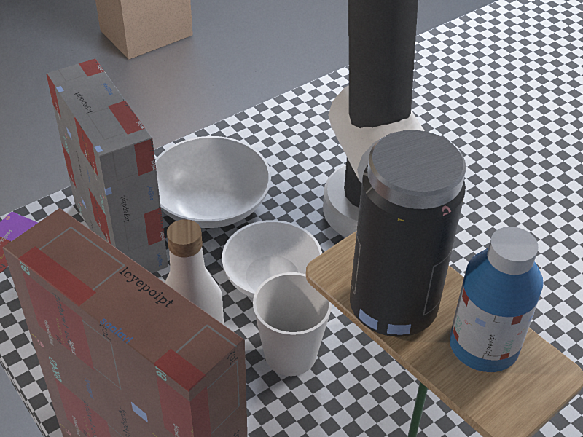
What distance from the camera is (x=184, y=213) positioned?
1.110 metres

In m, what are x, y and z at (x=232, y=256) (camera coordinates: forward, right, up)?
(1.043, -0.068, -0.044)

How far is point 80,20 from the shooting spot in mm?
2475

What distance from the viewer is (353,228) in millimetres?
1070

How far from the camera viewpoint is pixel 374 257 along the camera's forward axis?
23.33 inches

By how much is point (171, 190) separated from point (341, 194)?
0.708ft

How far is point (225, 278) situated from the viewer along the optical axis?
104.5cm

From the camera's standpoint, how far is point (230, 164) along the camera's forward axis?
1.158 m

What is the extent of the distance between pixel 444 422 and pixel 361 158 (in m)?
0.294

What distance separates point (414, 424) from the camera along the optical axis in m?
0.761

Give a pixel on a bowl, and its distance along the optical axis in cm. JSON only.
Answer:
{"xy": [267, 253], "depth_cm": 106.6}

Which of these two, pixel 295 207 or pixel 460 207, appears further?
pixel 295 207

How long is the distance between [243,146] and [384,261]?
0.583 m

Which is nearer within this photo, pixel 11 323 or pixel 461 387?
pixel 461 387

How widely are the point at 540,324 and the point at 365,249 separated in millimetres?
482

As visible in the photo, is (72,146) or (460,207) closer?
(460,207)

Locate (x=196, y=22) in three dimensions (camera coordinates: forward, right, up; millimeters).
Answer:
(2479, -264, 543)

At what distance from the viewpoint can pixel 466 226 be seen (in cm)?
111.1
